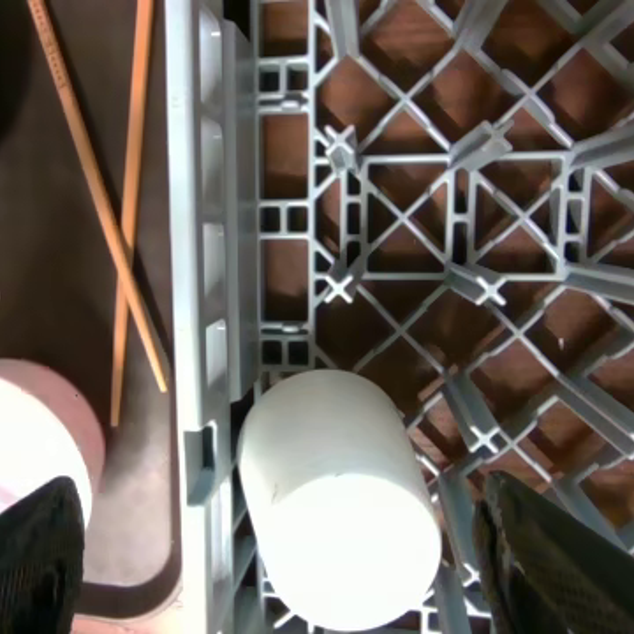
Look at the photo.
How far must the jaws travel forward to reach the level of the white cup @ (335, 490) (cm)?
Around 6.9 cm

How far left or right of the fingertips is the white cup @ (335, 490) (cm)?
Right 2.1 cm

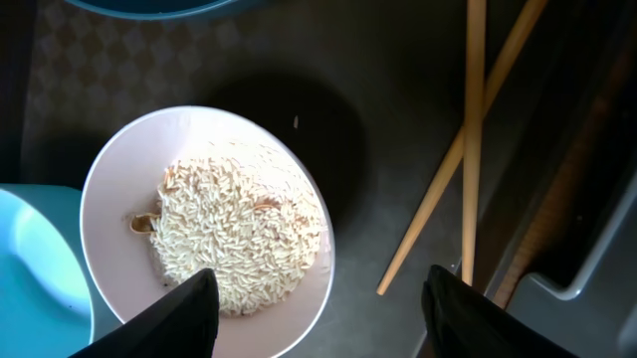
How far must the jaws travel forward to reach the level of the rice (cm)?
Around 7.2 cm

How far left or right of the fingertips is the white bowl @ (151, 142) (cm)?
Left 7.6 cm

